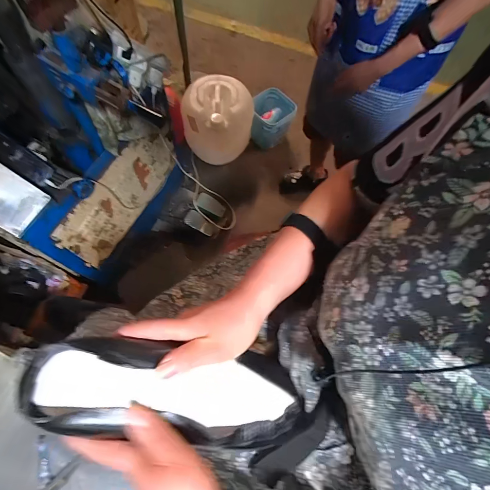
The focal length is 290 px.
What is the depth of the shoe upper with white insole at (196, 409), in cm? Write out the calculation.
Edges: (23, 370), (326, 430)
Real size ≈ 31.1 cm
Size in the image = √((326 − 23)² + (430 − 370)²) = 309 px
Distance from the camera = focal length × real size ÷ size in the image = 290 × 31.1 ÷ 309 = 29.2 cm
